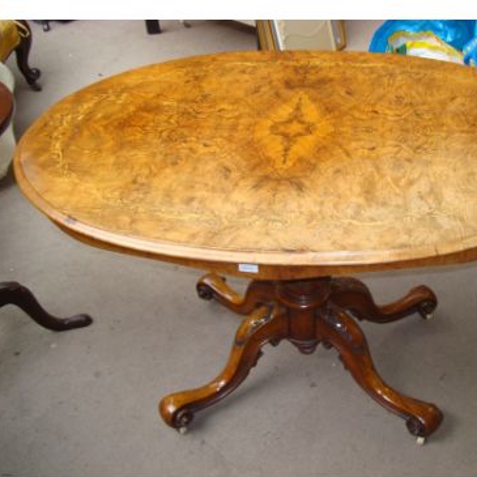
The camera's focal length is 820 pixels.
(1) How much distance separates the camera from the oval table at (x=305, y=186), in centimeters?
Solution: Somewhere near 182.6 cm.
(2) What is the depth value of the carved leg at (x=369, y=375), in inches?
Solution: Roughly 87.7 in.
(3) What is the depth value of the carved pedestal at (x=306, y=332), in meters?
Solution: About 2.238 m.
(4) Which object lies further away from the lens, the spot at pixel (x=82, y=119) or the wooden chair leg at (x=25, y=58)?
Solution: The wooden chair leg at (x=25, y=58), by depth.
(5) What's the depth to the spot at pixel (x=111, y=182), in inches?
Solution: 72.8 in or so.
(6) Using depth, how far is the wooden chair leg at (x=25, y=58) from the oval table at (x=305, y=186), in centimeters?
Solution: The distance is about 234.4 cm.
